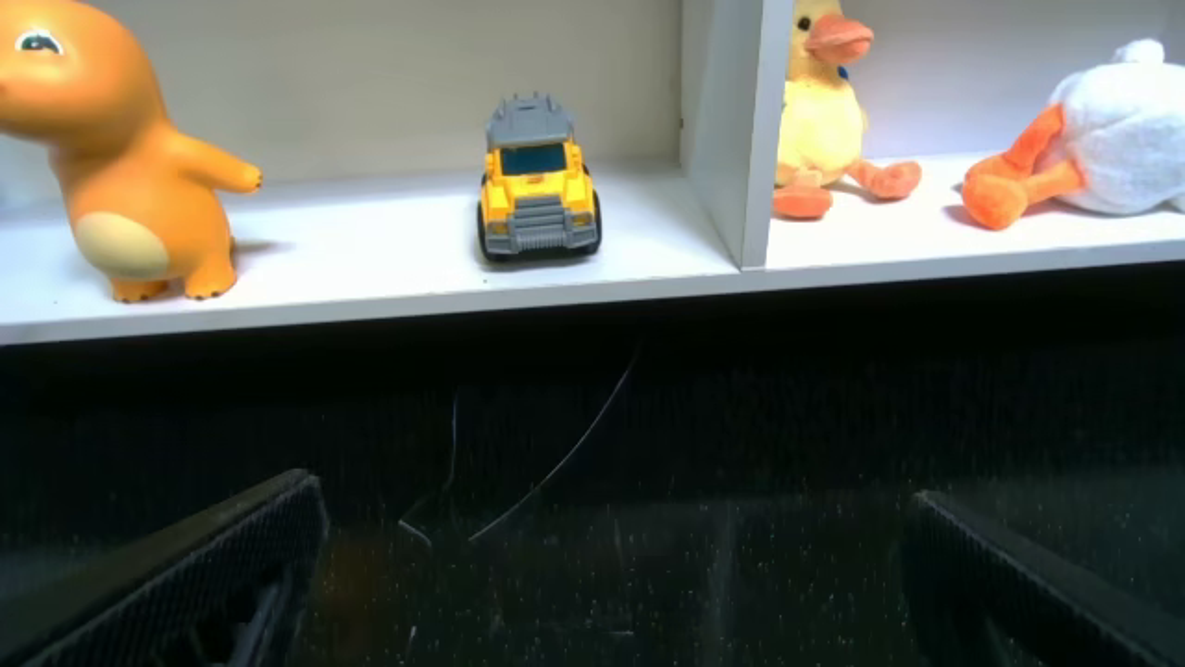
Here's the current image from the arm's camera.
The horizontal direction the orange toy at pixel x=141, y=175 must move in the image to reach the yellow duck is right.
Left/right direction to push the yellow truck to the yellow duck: right.
